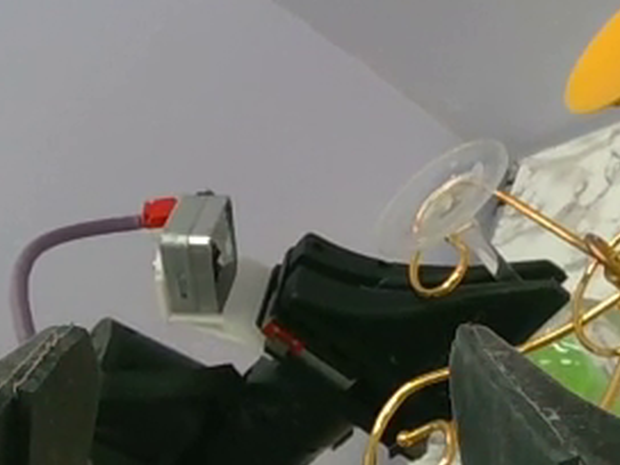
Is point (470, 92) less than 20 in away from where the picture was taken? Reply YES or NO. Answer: NO
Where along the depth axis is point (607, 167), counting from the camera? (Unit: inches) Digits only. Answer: 36.1
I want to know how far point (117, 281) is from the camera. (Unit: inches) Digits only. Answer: 33.6
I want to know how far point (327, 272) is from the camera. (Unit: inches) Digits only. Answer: 16.2
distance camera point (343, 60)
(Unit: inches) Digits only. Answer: 40.6
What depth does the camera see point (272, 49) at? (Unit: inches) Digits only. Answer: 38.9
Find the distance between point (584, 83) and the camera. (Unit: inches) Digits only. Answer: 15.8
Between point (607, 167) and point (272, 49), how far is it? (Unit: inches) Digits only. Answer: 14.9
